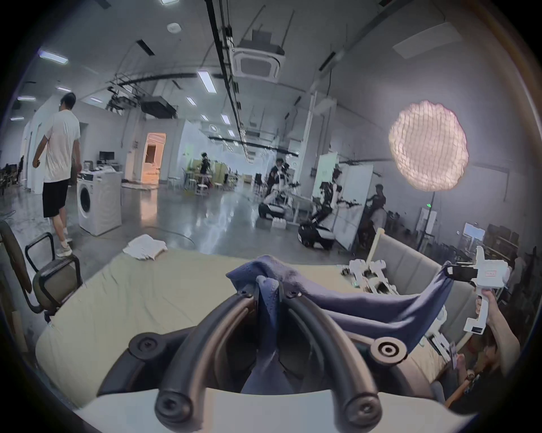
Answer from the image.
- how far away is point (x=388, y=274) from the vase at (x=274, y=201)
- Not in this picture
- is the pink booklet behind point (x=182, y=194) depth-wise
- No pink booklet visible
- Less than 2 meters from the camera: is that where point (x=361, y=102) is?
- No
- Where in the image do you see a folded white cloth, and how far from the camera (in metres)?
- (x=144, y=247), 0.81 meters
